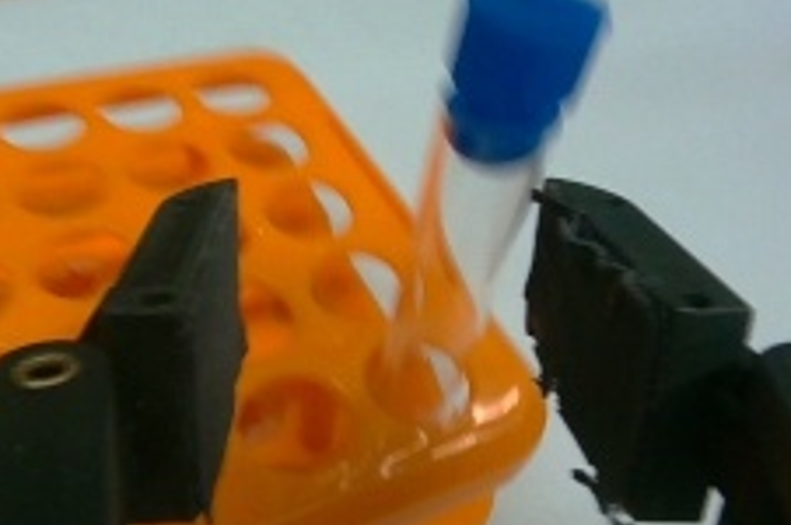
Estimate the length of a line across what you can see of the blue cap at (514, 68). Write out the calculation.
Physical size ≈ 1.3 cm
Endpoints: (458, 56), (577, 82)
Size in the image = √((577 - 458)² + (82 - 56)²) = 122 px
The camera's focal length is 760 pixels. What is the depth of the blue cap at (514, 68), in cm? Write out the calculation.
Distance = focal length · physical size / size in the image = 760 · 1.3 / 122 = 8.1 cm
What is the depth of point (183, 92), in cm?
18.3
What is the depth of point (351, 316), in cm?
13.8
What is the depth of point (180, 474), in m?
0.078
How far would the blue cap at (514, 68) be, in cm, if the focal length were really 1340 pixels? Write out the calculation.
Distance = focal length · physical size / size in the image = 1340 · 1.3 / 122 = 14.3 cm
